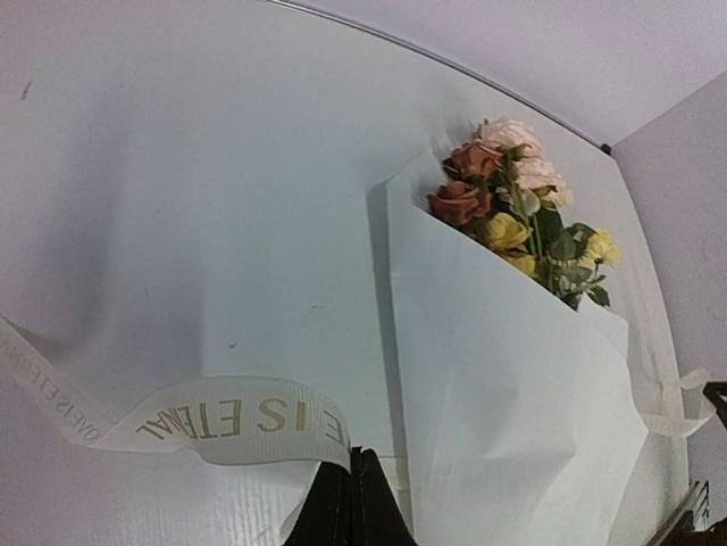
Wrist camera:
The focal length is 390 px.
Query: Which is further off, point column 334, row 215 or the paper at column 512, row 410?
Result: point column 334, row 215
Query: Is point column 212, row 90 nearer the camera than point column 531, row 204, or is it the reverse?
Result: point column 212, row 90
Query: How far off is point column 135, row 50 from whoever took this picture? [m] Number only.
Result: 0.263
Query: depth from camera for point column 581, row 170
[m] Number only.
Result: 0.561
